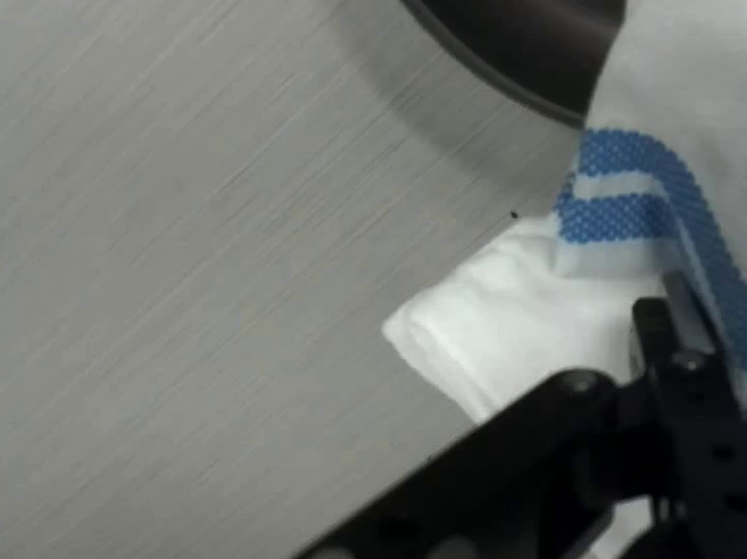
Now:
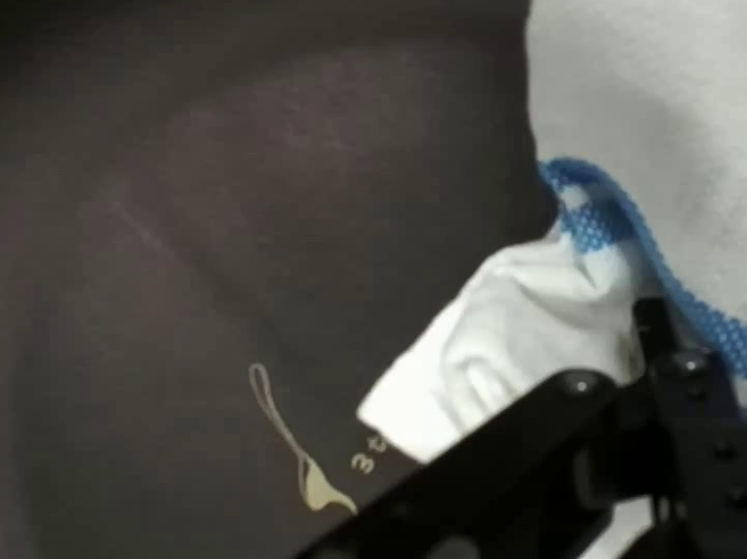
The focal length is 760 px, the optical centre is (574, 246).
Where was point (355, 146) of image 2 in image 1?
out of view
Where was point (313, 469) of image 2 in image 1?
out of view
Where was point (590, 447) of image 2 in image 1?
on the gripper
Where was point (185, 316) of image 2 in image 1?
out of view
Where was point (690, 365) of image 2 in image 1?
on the gripper
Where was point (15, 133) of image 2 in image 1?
out of view
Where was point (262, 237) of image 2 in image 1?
out of view
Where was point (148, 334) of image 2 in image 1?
out of view
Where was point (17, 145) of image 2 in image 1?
out of view
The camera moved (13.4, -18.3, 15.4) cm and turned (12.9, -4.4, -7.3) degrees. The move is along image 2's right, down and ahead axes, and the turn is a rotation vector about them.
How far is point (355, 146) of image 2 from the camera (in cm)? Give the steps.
Match in image 1: out of view, so can't triangulate
Depth by eye: about 17.1 cm
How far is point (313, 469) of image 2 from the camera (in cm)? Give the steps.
Match in image 1: out of view, so can't triangulate
Depth by eye: about 19.5 cm
